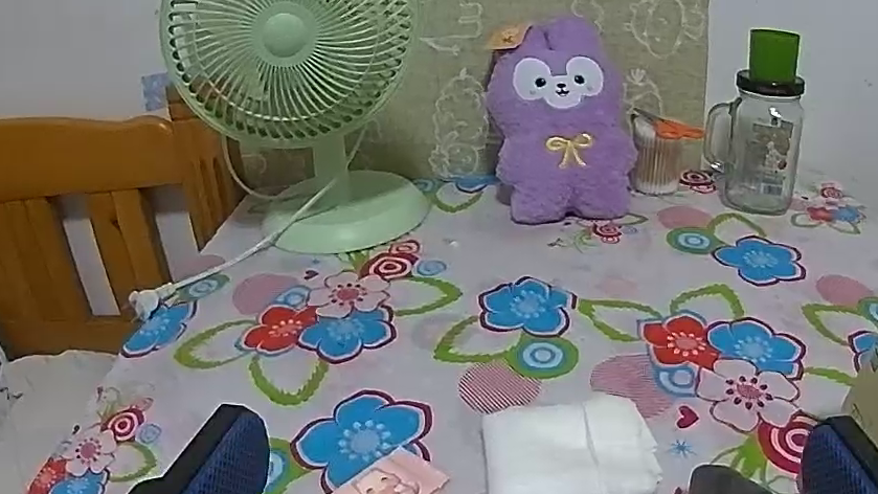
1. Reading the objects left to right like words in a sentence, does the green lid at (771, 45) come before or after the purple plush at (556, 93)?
after
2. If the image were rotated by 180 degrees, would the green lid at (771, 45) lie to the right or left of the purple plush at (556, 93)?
left
